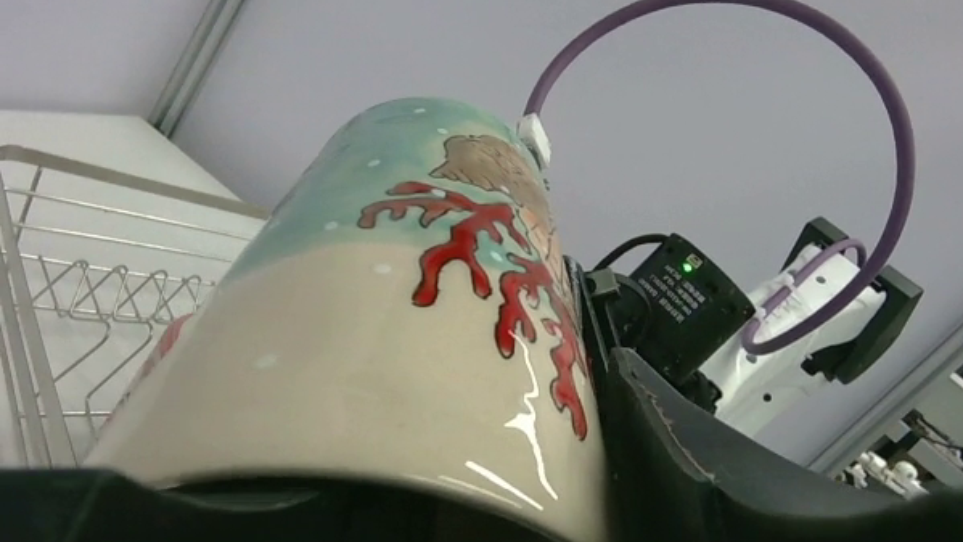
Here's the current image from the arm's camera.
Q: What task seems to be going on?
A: Gripping or moving a mug
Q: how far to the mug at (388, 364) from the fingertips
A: Around 0.070m, I'd say.
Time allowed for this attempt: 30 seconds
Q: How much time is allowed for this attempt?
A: 30 seconds
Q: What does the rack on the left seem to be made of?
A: It seems to be made of metal wire.
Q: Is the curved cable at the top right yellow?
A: No, the cable is purple.
